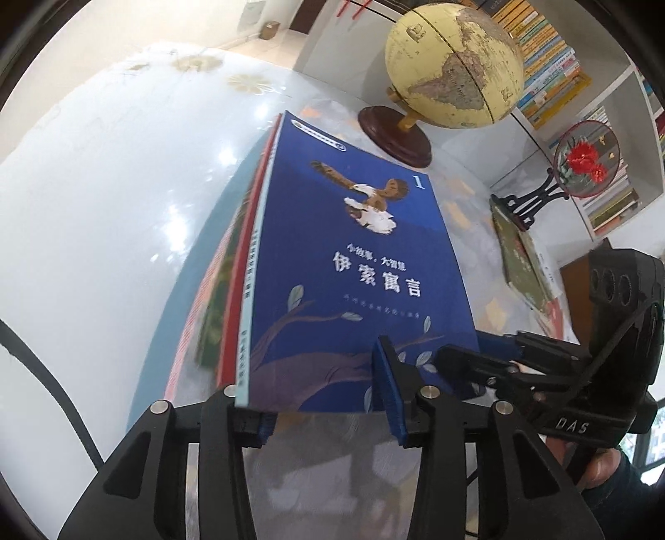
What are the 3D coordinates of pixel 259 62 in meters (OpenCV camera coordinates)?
(-0.122, -0.376, 0.318)

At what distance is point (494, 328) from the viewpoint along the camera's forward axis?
263mm

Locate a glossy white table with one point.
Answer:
(104, 208)

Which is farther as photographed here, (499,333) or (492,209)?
(492,209)

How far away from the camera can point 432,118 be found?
0.266 metres

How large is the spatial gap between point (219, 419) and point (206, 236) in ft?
0.454

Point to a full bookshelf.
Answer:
[553, 74]

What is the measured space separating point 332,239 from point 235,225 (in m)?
0.060

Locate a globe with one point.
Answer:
(452, 62)

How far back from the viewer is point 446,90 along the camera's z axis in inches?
7.88

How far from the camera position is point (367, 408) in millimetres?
105

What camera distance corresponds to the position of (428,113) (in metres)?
0.258

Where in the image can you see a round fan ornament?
(582,161)

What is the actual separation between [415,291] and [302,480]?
0.143 m

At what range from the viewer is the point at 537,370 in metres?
0.136

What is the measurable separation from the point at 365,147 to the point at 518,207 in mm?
411

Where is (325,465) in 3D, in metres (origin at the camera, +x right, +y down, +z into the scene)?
(-0.003, 0.119, 0.130)

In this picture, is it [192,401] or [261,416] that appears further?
[192,401]

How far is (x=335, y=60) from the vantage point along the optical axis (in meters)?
0.320

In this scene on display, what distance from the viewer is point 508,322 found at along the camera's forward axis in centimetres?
28.6

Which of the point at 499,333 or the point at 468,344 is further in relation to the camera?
the point at 499,333
